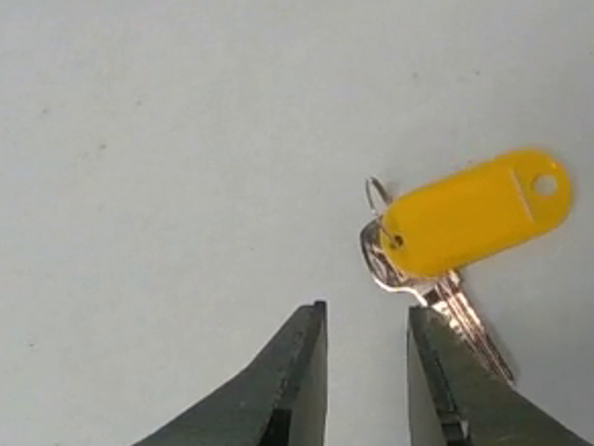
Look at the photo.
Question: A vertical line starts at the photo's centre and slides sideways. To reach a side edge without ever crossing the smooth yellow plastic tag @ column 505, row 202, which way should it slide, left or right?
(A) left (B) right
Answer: A

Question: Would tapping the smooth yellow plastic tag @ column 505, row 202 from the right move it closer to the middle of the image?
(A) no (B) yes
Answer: B

